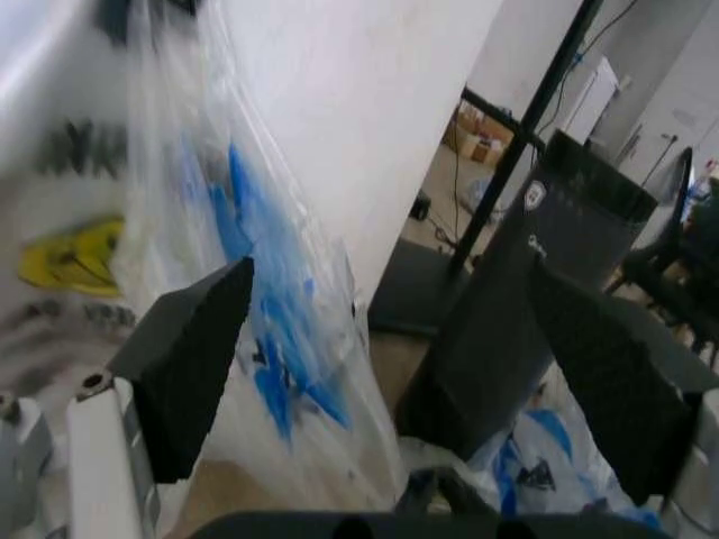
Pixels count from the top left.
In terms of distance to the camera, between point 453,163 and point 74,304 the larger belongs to point 453,163.
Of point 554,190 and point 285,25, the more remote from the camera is point 554,190.
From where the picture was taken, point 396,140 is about 0.581 m away.
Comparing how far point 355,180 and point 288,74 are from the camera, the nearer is point 288,74.
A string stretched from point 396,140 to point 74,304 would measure 0.446 m.
